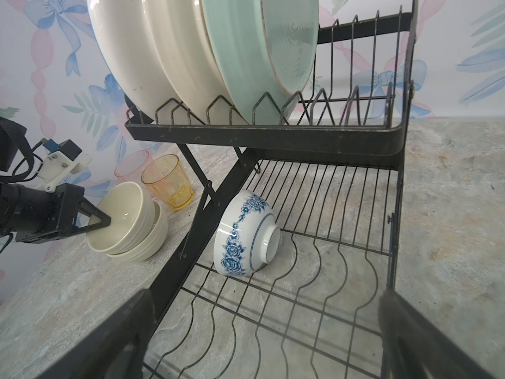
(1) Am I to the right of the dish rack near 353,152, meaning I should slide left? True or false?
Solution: false
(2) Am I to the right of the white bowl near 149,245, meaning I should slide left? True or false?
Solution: true
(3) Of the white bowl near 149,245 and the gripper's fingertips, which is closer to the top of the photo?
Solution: the white bowl near 149,245
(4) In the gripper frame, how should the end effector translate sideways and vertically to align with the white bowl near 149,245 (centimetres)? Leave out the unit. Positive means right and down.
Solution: -19.8, 21.1
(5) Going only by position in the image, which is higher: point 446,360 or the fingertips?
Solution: the fingertips
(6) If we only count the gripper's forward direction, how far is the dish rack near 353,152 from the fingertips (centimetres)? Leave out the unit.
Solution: 7.4
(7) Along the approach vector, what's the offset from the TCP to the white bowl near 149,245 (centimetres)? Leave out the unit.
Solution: 25.1
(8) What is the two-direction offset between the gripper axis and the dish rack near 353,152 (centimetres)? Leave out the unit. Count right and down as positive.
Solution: 5.7, -2.9
